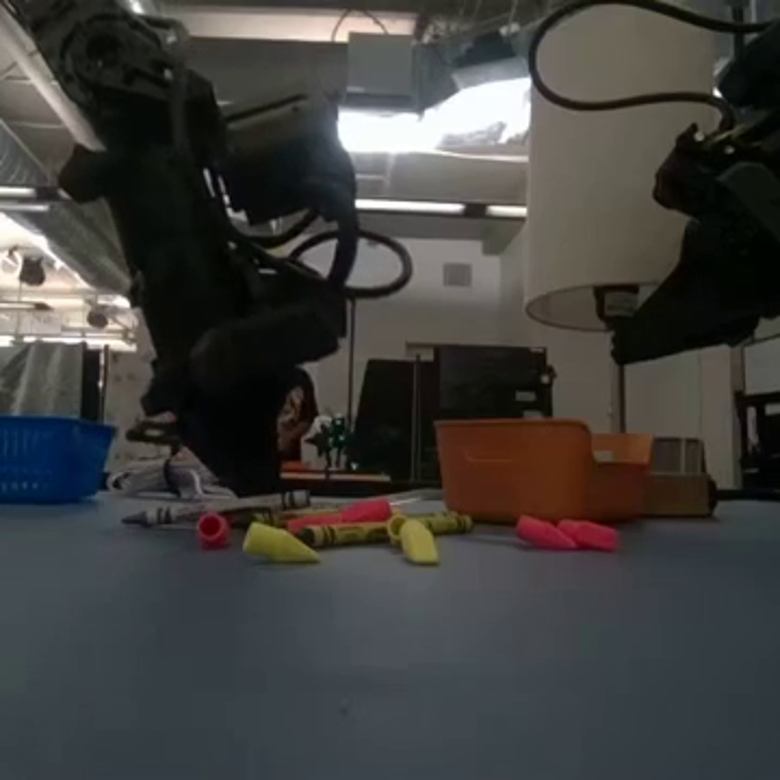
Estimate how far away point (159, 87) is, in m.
0.36
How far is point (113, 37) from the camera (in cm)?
35.9
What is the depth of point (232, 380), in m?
0.30
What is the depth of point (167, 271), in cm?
36.2
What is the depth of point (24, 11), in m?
0.38
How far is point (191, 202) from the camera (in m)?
0.37
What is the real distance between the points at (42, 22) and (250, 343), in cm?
22.7
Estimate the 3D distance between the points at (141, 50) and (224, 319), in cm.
14.2
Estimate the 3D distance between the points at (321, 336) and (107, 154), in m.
0.16
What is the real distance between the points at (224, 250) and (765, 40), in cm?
33.3
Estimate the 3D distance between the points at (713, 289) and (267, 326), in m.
0.26
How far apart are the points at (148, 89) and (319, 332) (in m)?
0.16
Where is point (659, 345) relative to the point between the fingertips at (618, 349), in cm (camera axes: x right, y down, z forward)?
2.9, -0.3, 0.7
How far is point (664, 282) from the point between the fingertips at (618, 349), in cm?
5.0
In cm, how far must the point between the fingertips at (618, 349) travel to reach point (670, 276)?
5.5
